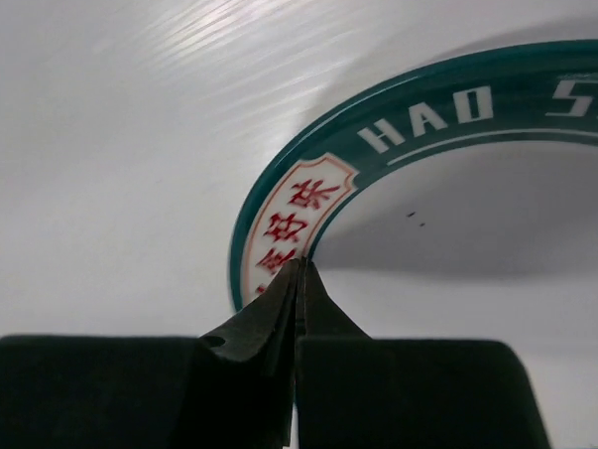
**If you measured from the camera, would pixel (56,138) or pixel (497,286) be closer?**
pixel (497,286)

**If you measured from the camera, would pixel (412,83) or pixel (423,349) be closer?**
pixel (423,349)

**If you measured from the camera, would pixel (441,230) or pixel (404,81) be closer?**
pixel (404,81)

**What depth would a depth sensor at the camera report for pixel (477,141)?**
114 millimetres

**Report the point-to-point distance between pixel (423,349) and pixel (497,286).**
125 millimetres

**Now find how far pixel (441,230) is from pixel (412,83).**
53 millimetres

